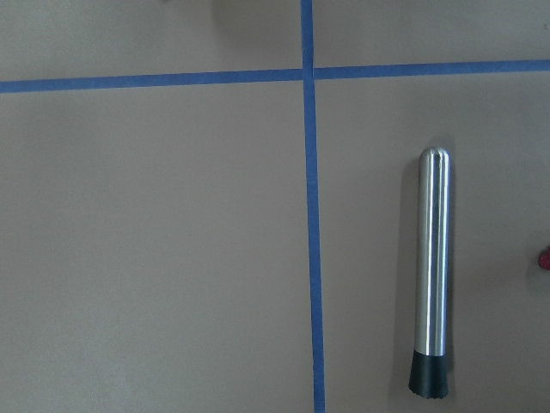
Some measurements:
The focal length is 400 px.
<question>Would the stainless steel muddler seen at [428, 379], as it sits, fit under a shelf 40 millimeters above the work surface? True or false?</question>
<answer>True.</answer>
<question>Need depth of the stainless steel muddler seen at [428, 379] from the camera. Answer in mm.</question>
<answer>335</answer>
